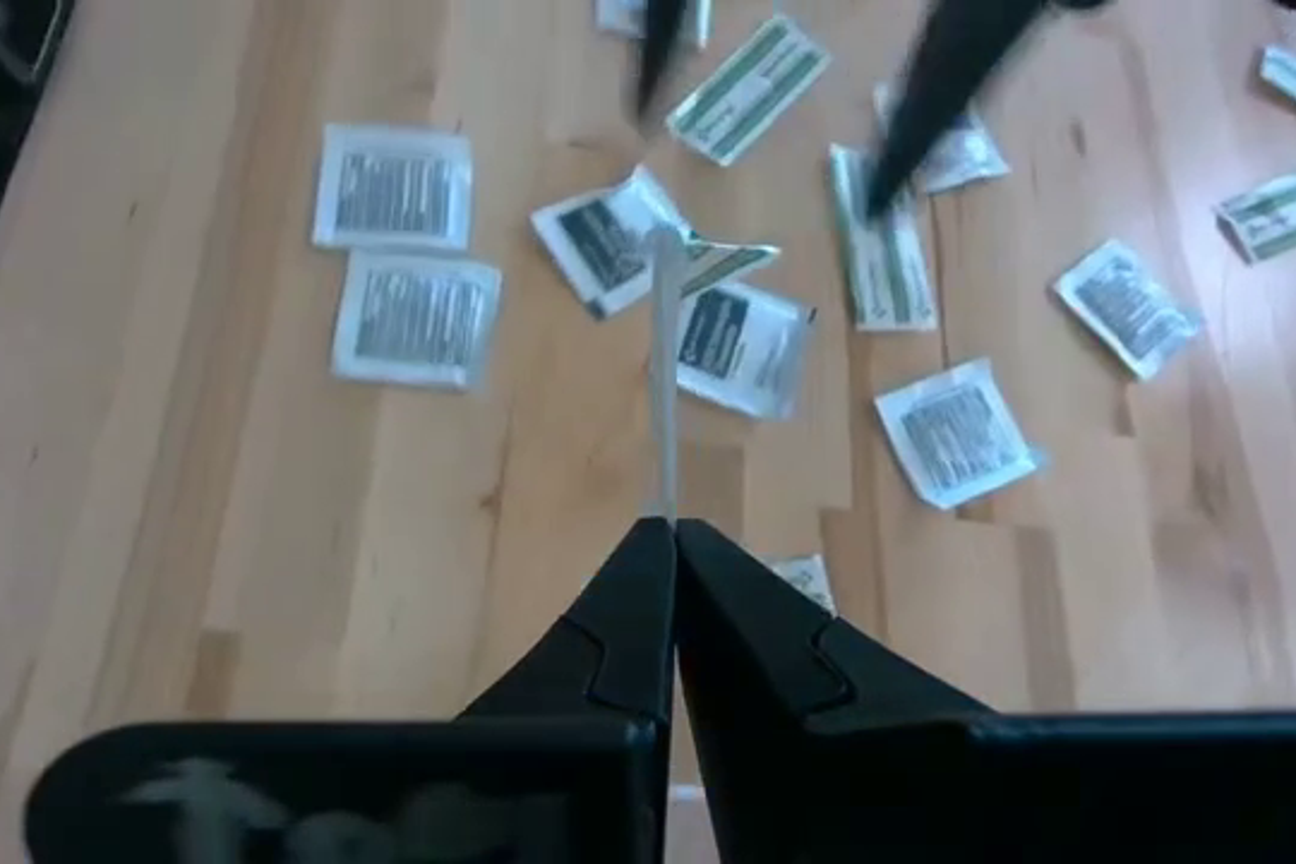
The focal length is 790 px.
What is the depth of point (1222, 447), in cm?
33.6
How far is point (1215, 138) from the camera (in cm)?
39.6
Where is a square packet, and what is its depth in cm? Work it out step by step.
Location: (397, 171)
Opposite edges: (319, 185), (470, 190)
Apparent size = √((470 − 319)² + (190 − 185)²) = 151 px
True size ≈ 5.7 cm
Distance from the camera = focal length × true size / apparent size = 790 × 5.7 / 151 = 29.8 cm
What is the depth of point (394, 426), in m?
0.274
